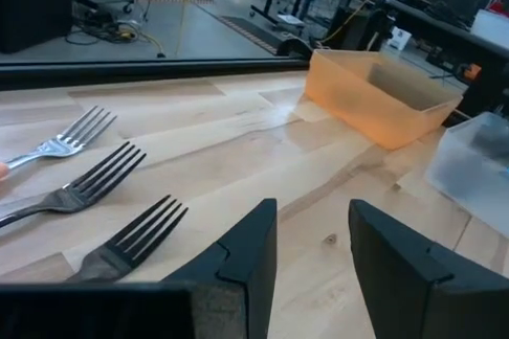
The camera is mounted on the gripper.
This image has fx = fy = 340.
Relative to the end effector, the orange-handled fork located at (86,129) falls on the left.
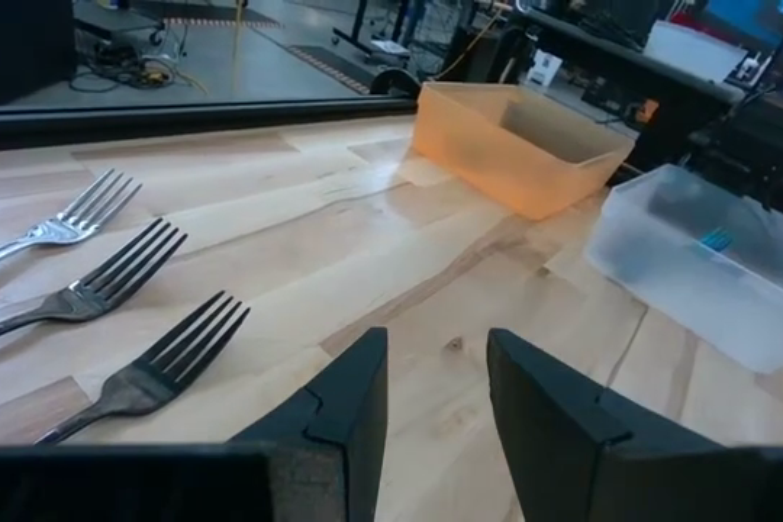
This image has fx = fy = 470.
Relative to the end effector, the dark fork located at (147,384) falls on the left.
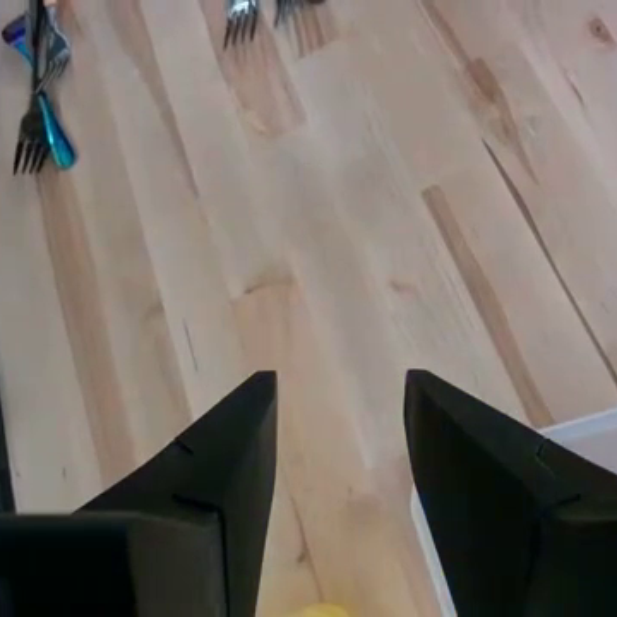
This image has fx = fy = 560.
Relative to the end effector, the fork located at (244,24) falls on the left.
